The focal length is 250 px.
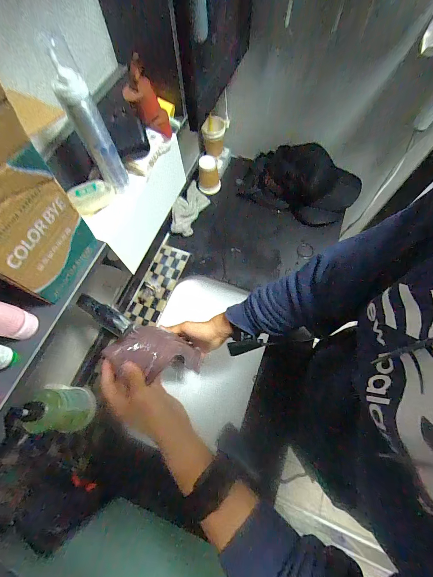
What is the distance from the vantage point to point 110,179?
14.36 inches

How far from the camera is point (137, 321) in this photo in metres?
0.679

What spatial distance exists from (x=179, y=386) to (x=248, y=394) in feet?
0.603

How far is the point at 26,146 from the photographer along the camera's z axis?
0.204 m

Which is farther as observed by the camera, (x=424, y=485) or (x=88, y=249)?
(x=88, y=249)

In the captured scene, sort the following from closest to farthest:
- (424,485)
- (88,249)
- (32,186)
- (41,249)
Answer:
1. (424,485)
2. (32,186)
3. (41,249)
4. (88,249)

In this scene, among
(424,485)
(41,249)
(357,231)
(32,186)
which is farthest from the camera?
(357,231)

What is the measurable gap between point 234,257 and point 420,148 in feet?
1.752

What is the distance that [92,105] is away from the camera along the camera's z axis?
286 mm

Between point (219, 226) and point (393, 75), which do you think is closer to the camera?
point (393, 75)

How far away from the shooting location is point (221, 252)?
2.537 ft

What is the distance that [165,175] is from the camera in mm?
493

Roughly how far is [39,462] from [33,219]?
482mm

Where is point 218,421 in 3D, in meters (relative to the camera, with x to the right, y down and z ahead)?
(0.004, 0.335, 0.631)

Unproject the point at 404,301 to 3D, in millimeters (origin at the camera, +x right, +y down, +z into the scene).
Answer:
(178, 12, 237)

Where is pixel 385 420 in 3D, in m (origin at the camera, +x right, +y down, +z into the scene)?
(0.160, 0.126, 0.238)

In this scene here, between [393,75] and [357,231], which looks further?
[357,231]

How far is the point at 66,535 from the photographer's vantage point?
470mm

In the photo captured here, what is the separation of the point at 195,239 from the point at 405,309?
61.7 cm

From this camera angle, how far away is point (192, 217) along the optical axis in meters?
0.778

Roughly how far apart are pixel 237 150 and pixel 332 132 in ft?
1.001

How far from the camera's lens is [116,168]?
0.354m

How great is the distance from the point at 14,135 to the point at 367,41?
2.205 ft
